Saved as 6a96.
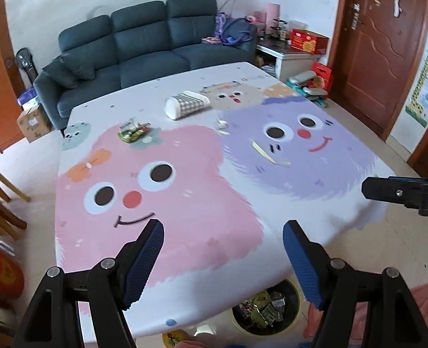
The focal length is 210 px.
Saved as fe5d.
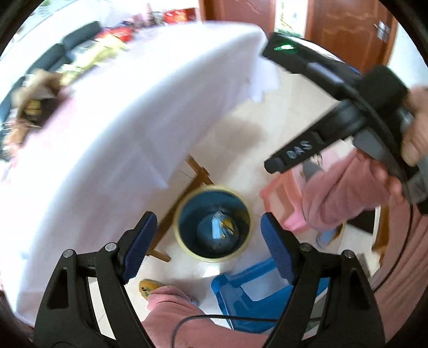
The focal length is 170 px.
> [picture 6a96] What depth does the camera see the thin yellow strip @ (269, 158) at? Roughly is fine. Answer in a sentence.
From the lens, the thin yellow strip @ (269, 158) is about 389 millimetres away.
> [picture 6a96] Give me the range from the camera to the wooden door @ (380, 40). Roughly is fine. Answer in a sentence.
The camera depth at the wooden door @ (380, 40) is 1196 millimetres.
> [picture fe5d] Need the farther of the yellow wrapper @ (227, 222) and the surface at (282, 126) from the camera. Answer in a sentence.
Of the yellow wrapper @ (227, 222) and the surface at (282, 126), the more remote from the camera is the surface at (282, 126).
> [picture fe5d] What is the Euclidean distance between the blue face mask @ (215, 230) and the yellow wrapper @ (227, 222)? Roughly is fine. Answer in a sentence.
The real-world distance between the blue face mask @ (215, 230) and the yellow wrapper @ (227, 222) is approximately 63 millimetres.
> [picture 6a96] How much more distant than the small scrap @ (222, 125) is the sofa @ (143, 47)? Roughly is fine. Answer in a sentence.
The sofa @ (143, 47) is farther from the camera than the small scrap @ (222, 125) by 1296 millimetres.
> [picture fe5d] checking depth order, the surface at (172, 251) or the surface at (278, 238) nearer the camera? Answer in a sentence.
Out of the surface at (172, 251) and the surface at (278, 238), closest to the camera is the surface at (278, 238).
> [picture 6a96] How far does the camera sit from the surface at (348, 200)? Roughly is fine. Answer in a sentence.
Looking through the camera, the surface at (348, 200) is about 321 millimetres away.
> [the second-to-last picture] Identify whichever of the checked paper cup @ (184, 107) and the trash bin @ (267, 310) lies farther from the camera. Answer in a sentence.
In terms of distance to the camera, between the checked paper cup @ (184, 107) and the trash bin @ (267, 310) the larger belongs to the trash bin.
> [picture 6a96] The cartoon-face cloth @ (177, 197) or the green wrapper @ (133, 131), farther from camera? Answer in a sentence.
Comparing the green wrapper @ (133, 131) and the cartoon-face cloth @ (177, 197), the more distant object is the green wrapper.
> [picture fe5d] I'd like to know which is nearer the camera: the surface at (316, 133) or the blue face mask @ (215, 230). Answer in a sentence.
Measured from the camera, the closer of the surface at (316, 133) and the blue face mask @ (215, 230) is the surface at (316, 133).
